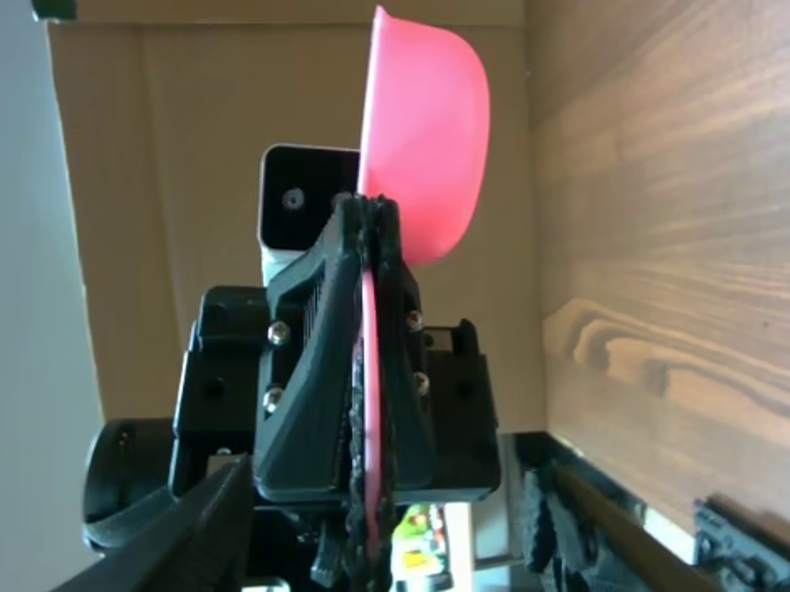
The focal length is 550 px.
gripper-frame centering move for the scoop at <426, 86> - 0.01 meters to the right, then 0.06 meters up
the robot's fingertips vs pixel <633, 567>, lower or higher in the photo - higher
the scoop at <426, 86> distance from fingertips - 0.10 meters
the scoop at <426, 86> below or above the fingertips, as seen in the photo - above
